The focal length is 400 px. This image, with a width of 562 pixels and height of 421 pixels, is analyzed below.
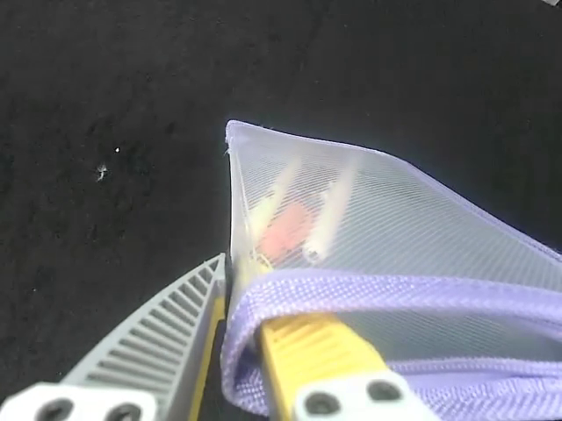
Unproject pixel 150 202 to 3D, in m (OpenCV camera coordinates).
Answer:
(-0.098, -0.007, 0.297)

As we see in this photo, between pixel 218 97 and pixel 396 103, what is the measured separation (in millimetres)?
160

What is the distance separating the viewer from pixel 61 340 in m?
0.26

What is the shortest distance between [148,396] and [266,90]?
0.30 m

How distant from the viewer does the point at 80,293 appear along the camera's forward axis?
27.4 centimetres

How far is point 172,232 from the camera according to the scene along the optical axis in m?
0.29

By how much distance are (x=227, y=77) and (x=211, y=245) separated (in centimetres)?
14.5

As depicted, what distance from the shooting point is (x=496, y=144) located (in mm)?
370

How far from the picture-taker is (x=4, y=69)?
304 millimetres

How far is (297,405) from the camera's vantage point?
68mm

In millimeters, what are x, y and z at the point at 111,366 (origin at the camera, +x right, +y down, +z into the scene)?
(-35, 32, 82)

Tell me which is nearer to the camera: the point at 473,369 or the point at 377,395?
the point at 377,395

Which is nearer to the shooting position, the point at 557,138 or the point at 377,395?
the point at 377,395

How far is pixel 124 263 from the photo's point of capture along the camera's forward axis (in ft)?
0.93

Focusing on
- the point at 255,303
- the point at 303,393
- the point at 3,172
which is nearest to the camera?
the point at 303,393

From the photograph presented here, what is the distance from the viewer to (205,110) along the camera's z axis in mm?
325

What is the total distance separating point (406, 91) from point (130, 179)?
254 millimetres

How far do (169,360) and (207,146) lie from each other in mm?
248

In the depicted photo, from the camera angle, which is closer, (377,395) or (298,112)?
(377,395)

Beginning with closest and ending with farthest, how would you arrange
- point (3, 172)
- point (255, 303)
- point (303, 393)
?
1. point (303, 393)
2. point (255, 303)
3. point (3, 172)

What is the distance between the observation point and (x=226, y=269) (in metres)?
0.13

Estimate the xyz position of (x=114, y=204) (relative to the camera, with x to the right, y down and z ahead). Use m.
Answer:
(-0.122, -0.005, 0.292)

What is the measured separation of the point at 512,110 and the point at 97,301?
400 mm
